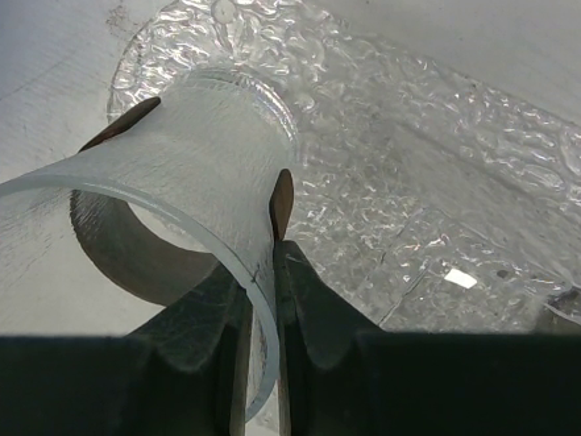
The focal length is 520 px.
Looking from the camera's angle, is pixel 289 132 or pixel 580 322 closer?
pixel 289 132

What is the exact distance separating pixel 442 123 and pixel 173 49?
0.11 m

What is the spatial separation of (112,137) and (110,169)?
1.35 inches

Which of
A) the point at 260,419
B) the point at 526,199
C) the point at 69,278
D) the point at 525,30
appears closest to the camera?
the point at 69,278

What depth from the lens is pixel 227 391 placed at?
0.251 ft

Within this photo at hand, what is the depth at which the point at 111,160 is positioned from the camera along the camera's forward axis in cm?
11.6

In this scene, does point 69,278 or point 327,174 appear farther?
point 327,174

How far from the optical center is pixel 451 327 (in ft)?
0.83

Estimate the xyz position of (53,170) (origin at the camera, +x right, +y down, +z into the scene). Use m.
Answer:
(-0.051, -0.010, 0.110)

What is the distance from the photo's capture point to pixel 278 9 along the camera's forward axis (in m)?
0.20

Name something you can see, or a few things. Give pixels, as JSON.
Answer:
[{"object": "clear plastic cup", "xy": [196, 167]}, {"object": "clear bumpy tray", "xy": [447, 200]}, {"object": "brown ring", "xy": [124, 124]}]

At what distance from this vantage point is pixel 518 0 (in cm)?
19.0

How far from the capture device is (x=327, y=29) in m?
0.20

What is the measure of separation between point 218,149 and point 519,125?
134 millimetres

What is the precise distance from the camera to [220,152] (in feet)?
0.46

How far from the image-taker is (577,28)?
0.634 ft

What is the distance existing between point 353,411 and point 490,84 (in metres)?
0.19

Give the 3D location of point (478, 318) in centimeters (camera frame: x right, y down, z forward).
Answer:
(8.9, 4.7, 25.1)
